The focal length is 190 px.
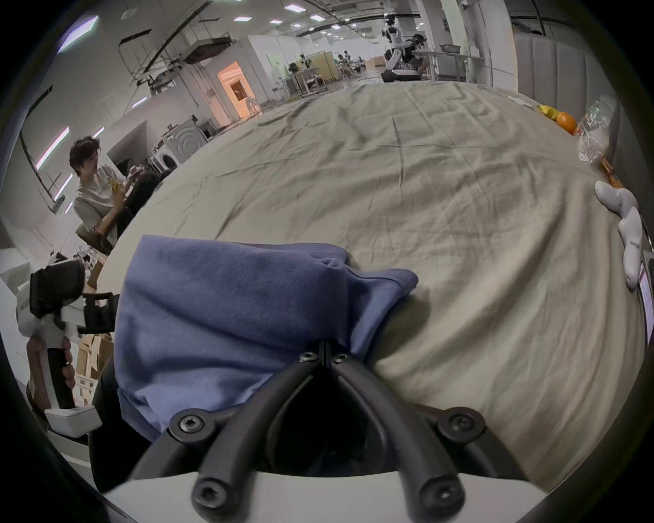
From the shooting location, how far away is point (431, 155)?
186mm

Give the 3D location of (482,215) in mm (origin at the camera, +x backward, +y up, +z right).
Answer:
(-126, 40, 131)

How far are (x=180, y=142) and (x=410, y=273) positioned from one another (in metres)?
3.079

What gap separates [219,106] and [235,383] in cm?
848.4

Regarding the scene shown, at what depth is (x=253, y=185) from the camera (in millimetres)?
258

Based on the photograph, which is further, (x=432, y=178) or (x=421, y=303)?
(x=432, y=178)

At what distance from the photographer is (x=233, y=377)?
0.099 m

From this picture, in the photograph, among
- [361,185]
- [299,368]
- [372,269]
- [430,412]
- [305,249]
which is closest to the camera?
[430,412]

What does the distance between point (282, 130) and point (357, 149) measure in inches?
11.09

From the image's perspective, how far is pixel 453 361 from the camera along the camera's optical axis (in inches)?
3.30

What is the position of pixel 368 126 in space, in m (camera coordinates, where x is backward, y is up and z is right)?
(-0.272, 0.229, 0.070)

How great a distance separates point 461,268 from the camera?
111mm

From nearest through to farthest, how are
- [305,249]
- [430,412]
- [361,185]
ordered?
[430,412] → [305,249] → [361,185]

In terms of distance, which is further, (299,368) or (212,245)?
(212,245)

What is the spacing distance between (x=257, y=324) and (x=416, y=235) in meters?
0.126

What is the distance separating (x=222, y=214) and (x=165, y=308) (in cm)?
16.6

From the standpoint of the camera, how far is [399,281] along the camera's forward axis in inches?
4.17

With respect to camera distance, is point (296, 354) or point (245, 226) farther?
point (245, 226)

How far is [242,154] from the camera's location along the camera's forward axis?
1.263ft

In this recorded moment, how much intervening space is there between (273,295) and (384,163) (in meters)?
0.188

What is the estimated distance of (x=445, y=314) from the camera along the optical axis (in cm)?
10.0

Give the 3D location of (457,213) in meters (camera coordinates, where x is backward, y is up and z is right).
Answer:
(-0.135, 0.040, 0.109)

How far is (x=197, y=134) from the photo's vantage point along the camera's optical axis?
6.450 ft
